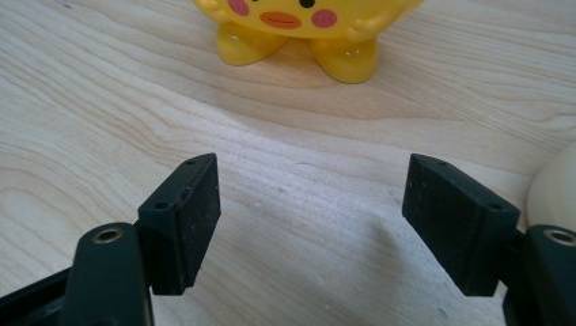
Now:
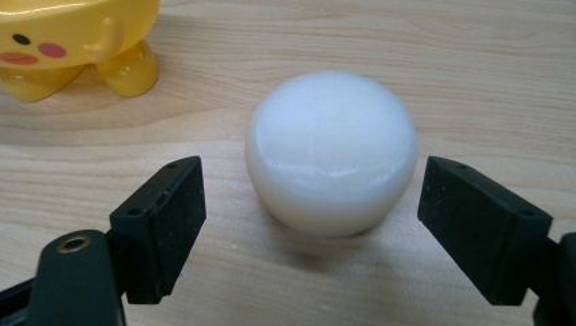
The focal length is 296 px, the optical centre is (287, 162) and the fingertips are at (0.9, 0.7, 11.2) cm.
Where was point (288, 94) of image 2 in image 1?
out of view
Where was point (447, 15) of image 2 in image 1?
out of view
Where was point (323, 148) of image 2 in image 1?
out of view
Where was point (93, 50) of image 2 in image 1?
[362, 27]
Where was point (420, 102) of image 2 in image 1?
out of view
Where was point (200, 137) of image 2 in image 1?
[437, 151]
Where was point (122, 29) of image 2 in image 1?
[402, 10]
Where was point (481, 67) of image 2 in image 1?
out of view
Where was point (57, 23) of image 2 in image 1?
out of view
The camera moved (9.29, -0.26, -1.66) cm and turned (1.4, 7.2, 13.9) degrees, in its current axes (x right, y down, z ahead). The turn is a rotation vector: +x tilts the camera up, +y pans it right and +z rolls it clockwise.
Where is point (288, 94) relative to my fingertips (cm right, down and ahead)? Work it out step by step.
Same point in image 1: out of view, so can't triangulate
Estimated depth ≈ 11.8 cm
Right of the camera = (x − centre x) × depth ÷ focal length = (288 − 287) × 11.8 ÷ 296 = 0.0 cm
Down from the camera = (y − centre y) × depth ÷ focal length = (94 − 162) × 11.8 ÷ 296 = -2.7 cm
Offset = (right, down, depth) − fingertips = (0.0, -2.7, 11.8) − (0.9, 0.7, 11.2) = (-0.9, -3.4, 0.6) cm
Would closing now pinch that exact spot? no
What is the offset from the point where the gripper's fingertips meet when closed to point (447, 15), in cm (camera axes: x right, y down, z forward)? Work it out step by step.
Same point in image 1: out of view, so can't triangulate
Estimated depth ≈ 20.0 cm
Right of the camera = (x − centre x) × depth ÷ focal length = (447 − 287) × 20.0 ÷ 296 = 10.8 cm
Down from the camera = (y − centre y) × depth ÷ focal length = (15 − 162) × 20.0 ÷ 296 = -9.9 cm
Offset = (right, down, depth) − fingertips = (10.8, -9.9, 20.0) − (0.9, 0.7, 11.2) = (9.9, -10.6, 8.8) cm
Would closing now pinch that exact spot? no
